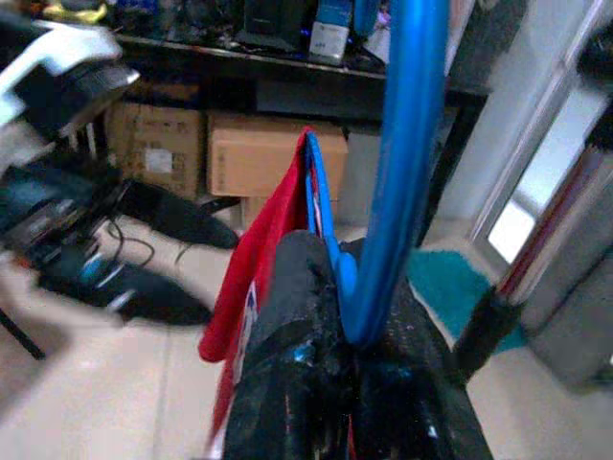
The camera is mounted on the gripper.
Which is closest to the camera between the spot at pixel x=400, y=344 and the spot at pixel x=140, y=34? Answer in a sentence.
Answer:
The closer one is the spot at pixel x=400, y=344.
Which is closest to the camera between the spot at pixel x=67, y=73 and the spot at pixel x=473, y=335? Answer in a sentence.
Answer:
The closer one is the spot at pixel x=67, y=73.
Which is closest to the camera between the spot at pixel x=226, y=31 and the spot at pixel x=312, y=325? Answer in a sentence.
Answer:
The closer one is the spot at pixel x=312, y=325.
What's the camera's distance to the spot at pixel x=584, y=283 in inches? Tell me briefly.
Answer:
Somewhere near 37.0 inches.
Tell me how far it is between the spot at pixel x=312, y=325 and the spot at pixel x=226, y=31. (in inches) Tell me briefly.
Answer:
~45.9 inches
How far is the spot at pixel x=140, y=34 located from the spot at pixel x=473, y=335 in inches? Tell me briefly.
Answer:
Close to 41.8 inches.
